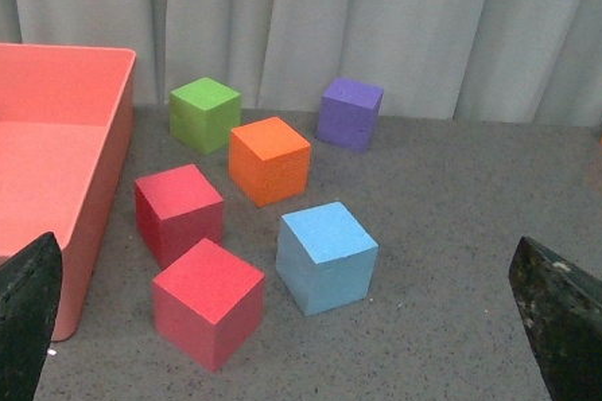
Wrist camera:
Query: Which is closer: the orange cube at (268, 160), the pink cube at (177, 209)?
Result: The pink cube
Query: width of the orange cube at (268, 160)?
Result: 3.7 inches
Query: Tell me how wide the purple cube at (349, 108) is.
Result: 2.5 inches
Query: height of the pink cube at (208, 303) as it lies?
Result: 2.3 inches
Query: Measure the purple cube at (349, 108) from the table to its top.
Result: 2.5 inches
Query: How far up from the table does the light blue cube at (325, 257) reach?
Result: 2.4 inches
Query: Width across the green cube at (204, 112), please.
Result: 3.2 inches
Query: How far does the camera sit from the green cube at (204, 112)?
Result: 23.2 inches
